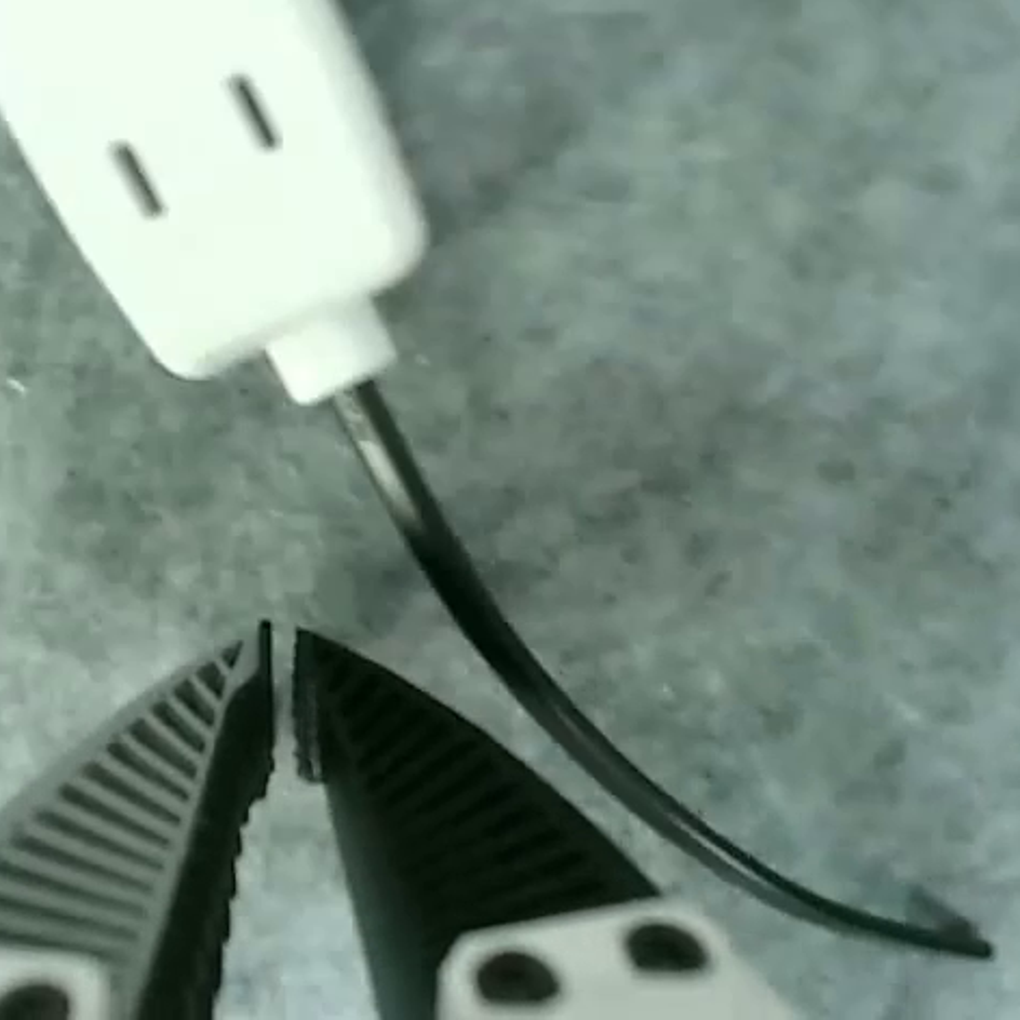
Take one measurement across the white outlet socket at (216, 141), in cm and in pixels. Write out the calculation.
Actual size ≈ 3.1 cm
Edges: (66, 227), (362, 58)
Size in the image = √((362 − 66)² + (227 − 58)²) = 341 px
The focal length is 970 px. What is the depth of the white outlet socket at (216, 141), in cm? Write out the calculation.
Depth = focal length × actual size / size in the image = 970 × 3.1 / 341 = 8.8 cm
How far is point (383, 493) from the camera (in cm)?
10.3
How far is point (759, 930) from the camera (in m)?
0.138
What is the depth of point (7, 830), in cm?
8.7
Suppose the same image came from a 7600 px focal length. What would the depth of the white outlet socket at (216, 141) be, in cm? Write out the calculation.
Depth = focal length × actual size / size in the image = 7600 × 3.1 / 341 = 69.1 cm
